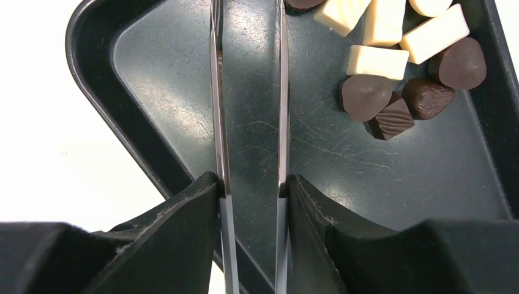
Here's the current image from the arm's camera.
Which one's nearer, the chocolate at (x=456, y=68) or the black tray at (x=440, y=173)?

The chocolate

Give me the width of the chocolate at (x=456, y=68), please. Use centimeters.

About 3.1 cm

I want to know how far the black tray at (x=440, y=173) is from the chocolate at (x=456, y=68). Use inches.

About 3.3 in

